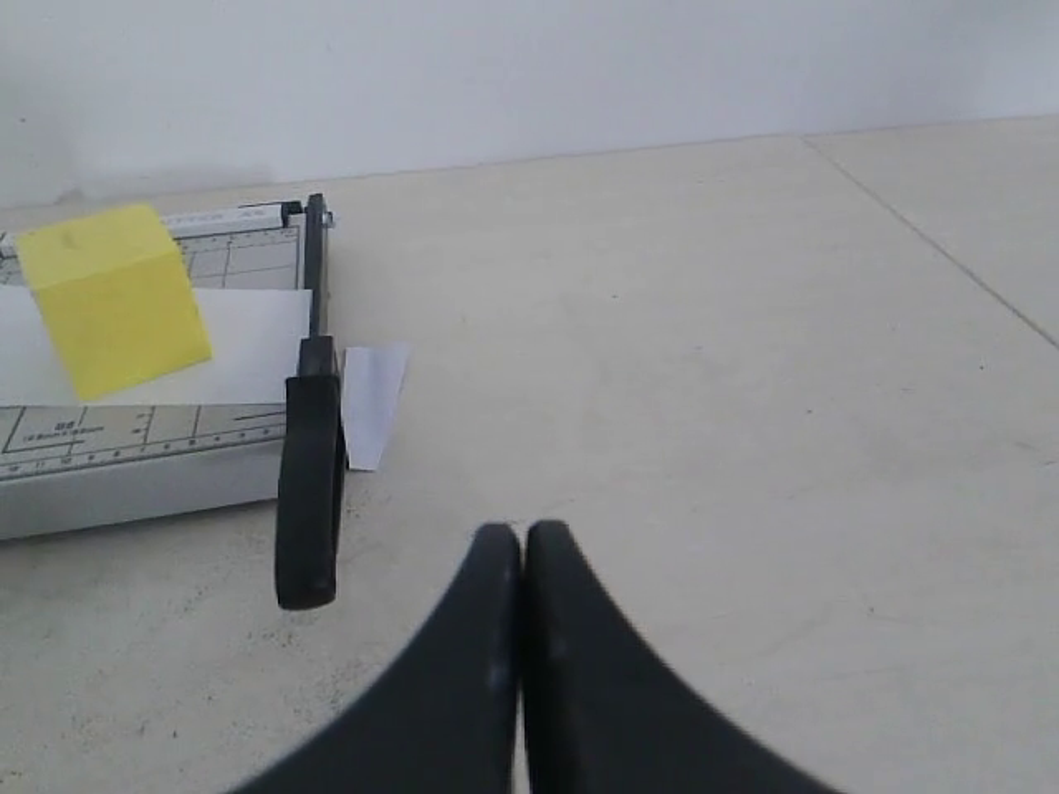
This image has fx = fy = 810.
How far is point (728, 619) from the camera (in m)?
0.31
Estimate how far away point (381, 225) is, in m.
0.58
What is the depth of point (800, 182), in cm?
61.2
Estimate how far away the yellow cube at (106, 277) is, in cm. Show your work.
Real size ≈ 8.2 cm
Opposite edges: (85, 217), (143, 381)
Size in the image = sqrt((143 - 85)^2 + (381 - 217)^2) = 174 px
Depth = focal length * real size / size in the image = 810 * 8.2 / 174 = 38.2 cm
